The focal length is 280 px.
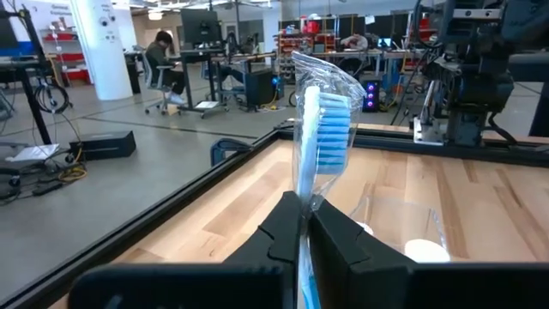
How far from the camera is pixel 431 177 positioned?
0.462m

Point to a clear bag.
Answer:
(326, 129)

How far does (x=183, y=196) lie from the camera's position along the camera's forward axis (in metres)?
0.405

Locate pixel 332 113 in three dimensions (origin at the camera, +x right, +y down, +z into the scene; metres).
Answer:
(0.020, -0.016, 0.100)

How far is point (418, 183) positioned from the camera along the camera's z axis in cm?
44.5

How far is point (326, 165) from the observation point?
0.334ft

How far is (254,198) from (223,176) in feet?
0.299

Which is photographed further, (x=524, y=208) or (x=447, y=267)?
(x=524, y=208)

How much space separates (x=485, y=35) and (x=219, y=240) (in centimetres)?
44.4

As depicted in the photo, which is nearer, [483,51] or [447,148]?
[483,51]

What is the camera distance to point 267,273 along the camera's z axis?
0.035 m

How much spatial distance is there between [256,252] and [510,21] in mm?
437

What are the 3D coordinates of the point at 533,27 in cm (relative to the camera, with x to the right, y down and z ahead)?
(30.3, -15.4, 32.6)

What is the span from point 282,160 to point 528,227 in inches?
14.95

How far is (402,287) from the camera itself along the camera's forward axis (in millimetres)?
39

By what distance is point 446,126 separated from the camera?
21.76 inches

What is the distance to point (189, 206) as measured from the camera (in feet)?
1.352

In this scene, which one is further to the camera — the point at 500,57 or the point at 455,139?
the point at 455,139
